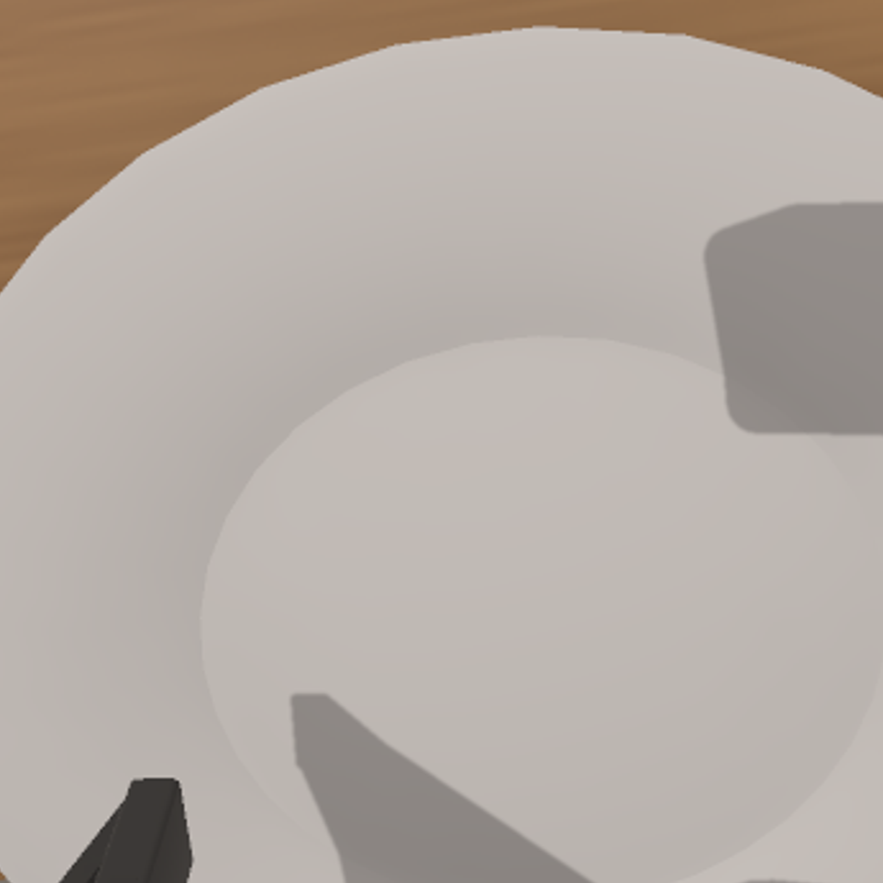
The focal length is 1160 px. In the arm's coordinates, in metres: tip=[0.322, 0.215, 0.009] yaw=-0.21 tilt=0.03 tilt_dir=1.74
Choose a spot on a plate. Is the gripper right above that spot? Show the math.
Plate: at (551, 554)
Where the gripper would land: (542, 656)
Offset right in the image ~ 0.001 m
Offset up in the image ~ 0.020 m
Image right, in the arm's axes = (cos(yaw), sin(yaw)) = (cos(-0.21), sin(-0.21)) = (0.978, -0.208)
Image up, in the arm's axes = (-sin(yaw), cos(yaw)) = (0.208, 0.978)
Move = offset right * image right + offset up * image up = 0.001 * (0.978, -0.208) + 0.020 * (0.208, 0.978) = (0.005, 0.019) m
New position = tip + move = (0.322, 0.215) + (0.005, 0.019) = (0.327, 0.234) m
Distance to move = sqrt(0.005**2 + 0.019**2) = 0.01965 m
Lined up (within 0.02 m)? 0.01965 < 0.02, so yes
